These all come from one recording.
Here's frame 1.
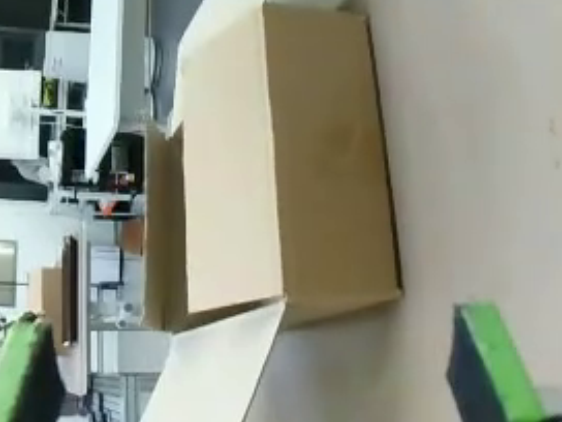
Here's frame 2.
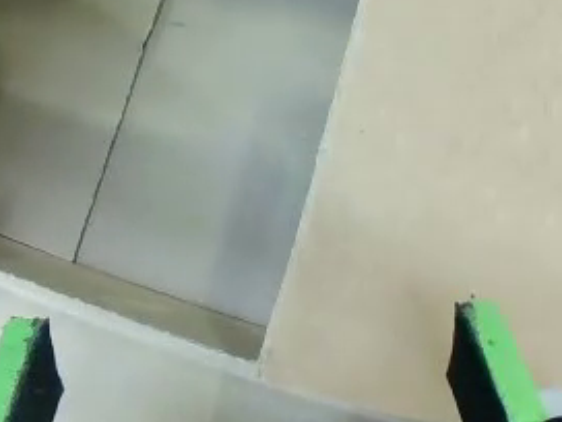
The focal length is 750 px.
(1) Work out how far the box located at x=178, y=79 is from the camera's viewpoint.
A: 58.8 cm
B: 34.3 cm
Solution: B
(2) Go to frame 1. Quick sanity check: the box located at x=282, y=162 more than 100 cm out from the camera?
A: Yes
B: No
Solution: B
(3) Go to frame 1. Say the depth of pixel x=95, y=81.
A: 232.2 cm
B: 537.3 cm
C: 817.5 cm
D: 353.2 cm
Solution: A
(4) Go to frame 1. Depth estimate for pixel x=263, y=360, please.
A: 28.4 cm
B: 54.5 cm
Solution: B
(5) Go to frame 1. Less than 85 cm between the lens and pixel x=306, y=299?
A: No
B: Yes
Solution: B
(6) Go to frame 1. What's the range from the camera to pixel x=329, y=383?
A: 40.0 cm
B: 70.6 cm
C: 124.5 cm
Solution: B
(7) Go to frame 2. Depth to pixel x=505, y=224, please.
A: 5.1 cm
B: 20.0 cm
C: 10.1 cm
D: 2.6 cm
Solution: B
